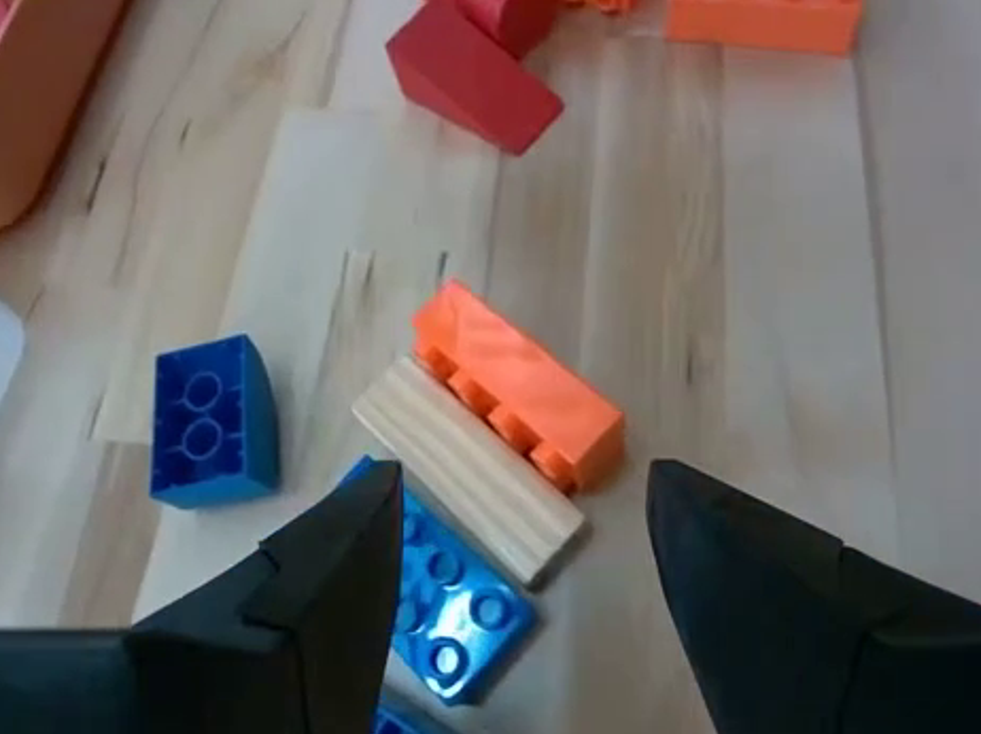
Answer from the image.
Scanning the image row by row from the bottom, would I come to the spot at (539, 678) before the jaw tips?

Yes.

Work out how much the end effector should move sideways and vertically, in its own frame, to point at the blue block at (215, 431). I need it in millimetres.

Go 87 mm to the left and 34 mm down.

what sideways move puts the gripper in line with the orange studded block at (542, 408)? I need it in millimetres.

Estimate: 11 mm to the right.

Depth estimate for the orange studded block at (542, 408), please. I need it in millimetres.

It's 182 mm away.

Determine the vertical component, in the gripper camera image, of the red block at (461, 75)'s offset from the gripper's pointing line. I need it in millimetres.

You need 74 mm up.

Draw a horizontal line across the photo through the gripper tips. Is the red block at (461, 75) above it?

Yes.

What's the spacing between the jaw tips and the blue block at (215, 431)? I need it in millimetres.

That's about 136 mm.

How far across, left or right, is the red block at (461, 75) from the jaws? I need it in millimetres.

Maybe 10 mm to the left.

